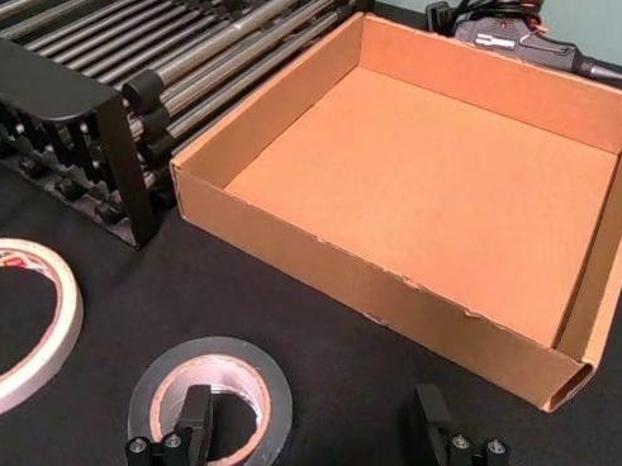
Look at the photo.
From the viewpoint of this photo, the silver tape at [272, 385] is 0.20 m away.
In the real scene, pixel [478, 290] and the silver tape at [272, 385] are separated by 0.11 m, point to point.
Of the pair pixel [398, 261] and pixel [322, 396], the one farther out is pixel [398, 261].
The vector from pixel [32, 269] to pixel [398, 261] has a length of 0.19 m.
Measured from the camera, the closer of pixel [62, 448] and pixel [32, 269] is pixel [62, 448].
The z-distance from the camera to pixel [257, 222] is 0.23 m.
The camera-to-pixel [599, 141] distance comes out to 0.32 m.
